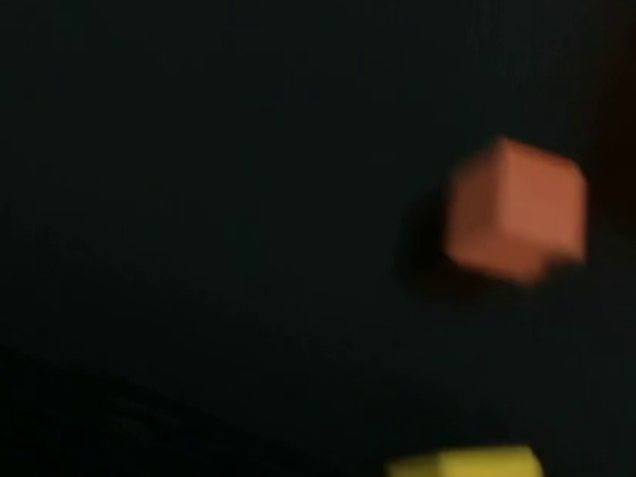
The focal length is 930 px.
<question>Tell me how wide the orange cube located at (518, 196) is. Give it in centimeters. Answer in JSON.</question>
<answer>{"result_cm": 5}</answer>
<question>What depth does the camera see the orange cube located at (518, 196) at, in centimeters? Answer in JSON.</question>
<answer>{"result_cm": 36}</answer>
